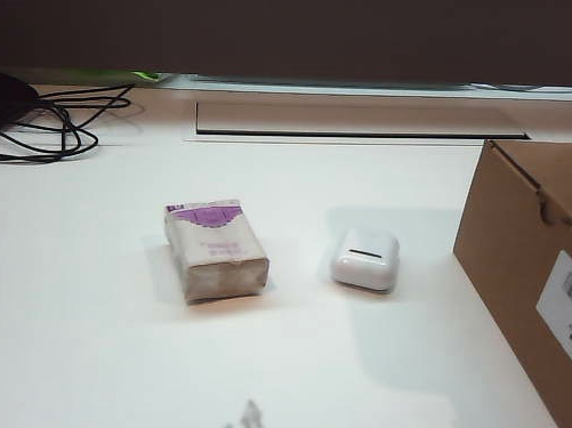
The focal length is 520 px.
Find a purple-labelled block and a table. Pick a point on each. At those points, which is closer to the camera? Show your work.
Purple-labelled block: pixel (214, 249), depth ≈ 31.7 cm
Table: pixel (53, 349), depth ≈ 28.3 cm
Comparison: 28.3 < 31.7
Closer to the camera: table
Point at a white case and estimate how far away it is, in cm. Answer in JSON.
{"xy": [367, 258], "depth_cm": 33.3}
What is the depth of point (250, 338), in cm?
30.0
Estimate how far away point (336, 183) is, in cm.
46.2
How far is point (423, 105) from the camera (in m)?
0.646
